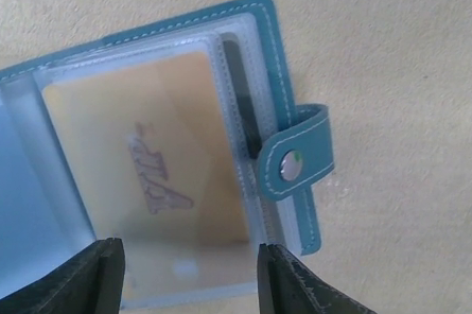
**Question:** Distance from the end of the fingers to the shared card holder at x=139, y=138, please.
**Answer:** 40mm

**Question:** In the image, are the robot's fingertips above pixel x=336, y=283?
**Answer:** yes

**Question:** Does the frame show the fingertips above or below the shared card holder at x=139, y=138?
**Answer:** below

